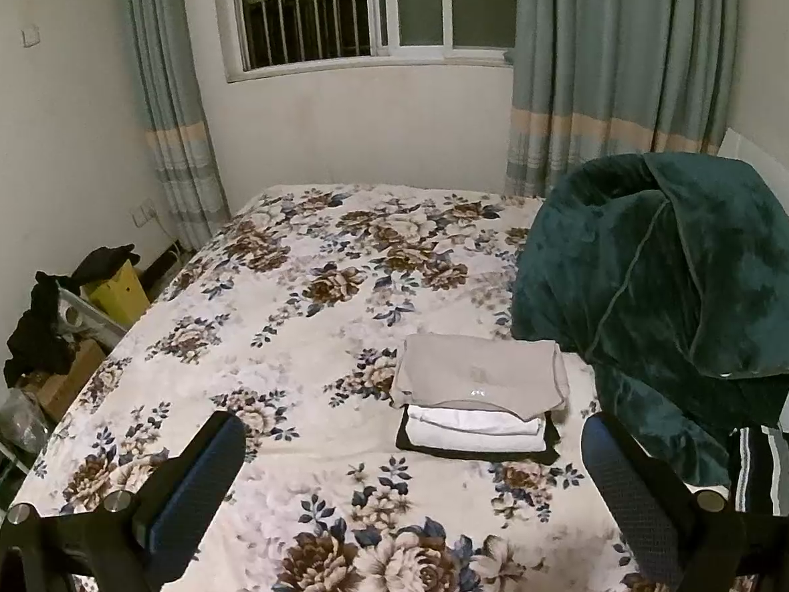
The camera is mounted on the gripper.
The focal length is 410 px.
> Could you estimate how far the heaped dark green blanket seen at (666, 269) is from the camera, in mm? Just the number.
809
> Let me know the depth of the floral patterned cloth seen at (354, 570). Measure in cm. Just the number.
55
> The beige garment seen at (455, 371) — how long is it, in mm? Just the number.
319
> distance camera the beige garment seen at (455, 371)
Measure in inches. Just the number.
28
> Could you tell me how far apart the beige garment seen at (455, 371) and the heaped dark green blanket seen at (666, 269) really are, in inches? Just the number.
21
